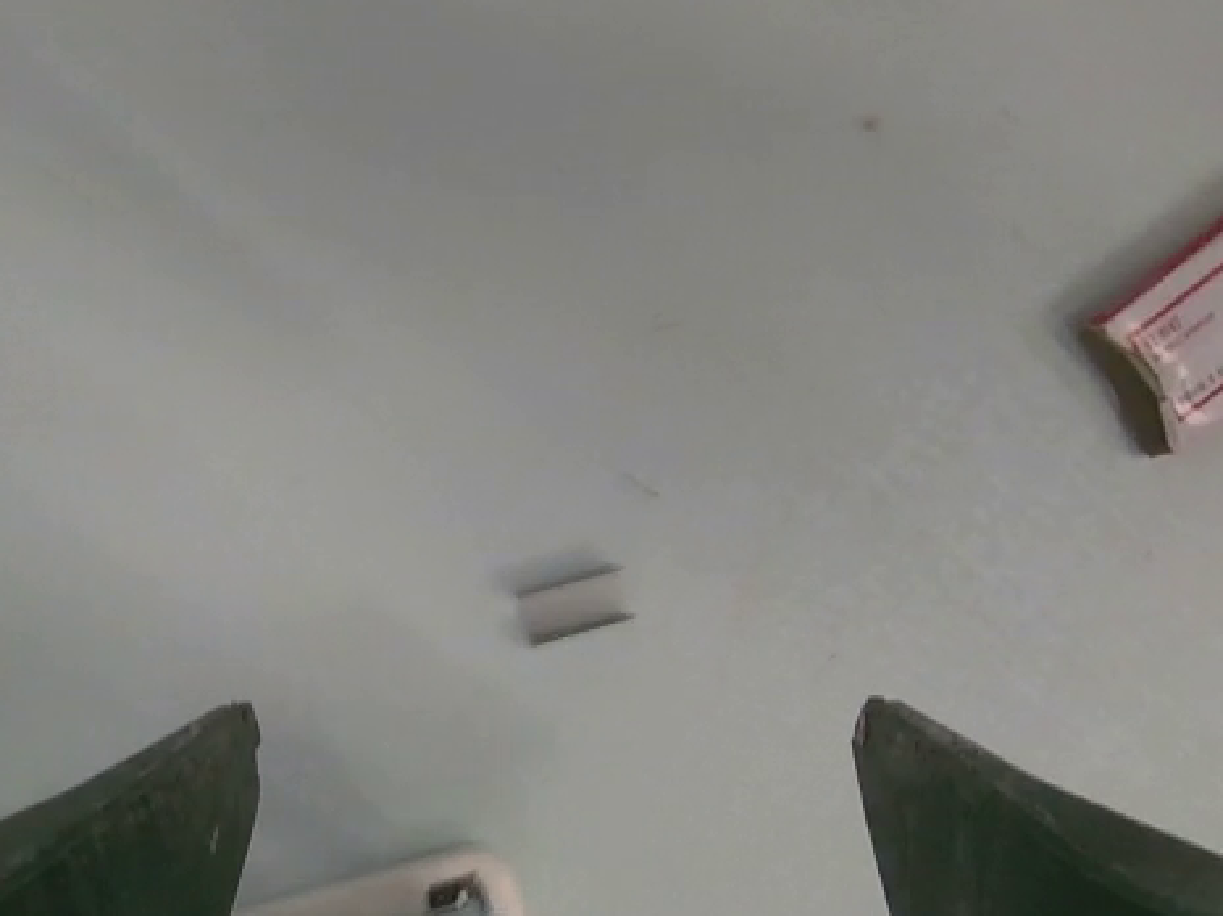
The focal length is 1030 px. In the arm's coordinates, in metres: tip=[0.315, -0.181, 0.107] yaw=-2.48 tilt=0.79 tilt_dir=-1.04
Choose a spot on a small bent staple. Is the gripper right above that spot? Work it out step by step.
Small bent staple: at (561, 611)
Where the gripper would land: (506, 617)
Gap right in the image ≈ 0.013 m
Gap up in the image ≈ 0.001 m
Image right, in the arm's axes = (cos(yaw), sin(yaw)) = (cos(-2.48), sin(-2.48)) = (-0.789, -0.614)
Image up, in the arm's axes = (-sin(yaw), cos(yaw)) = (0.614, -0.789)
Move = gap right × image right + gap up × image up = 0.013 × (-0.789, -0.614) + 0.001 × (0.614, -0.789) = (-0.010, -0.009) m
Target = tip + move = (0.315, -0.181) + (-0.010, -0.009) = (0.305, -0.190) m
Length of the move = √((-0.010)² + (-0.009)²) = 0.013 m
Lined up (within 0.02 m)? 0.013 < 0.02, so yes
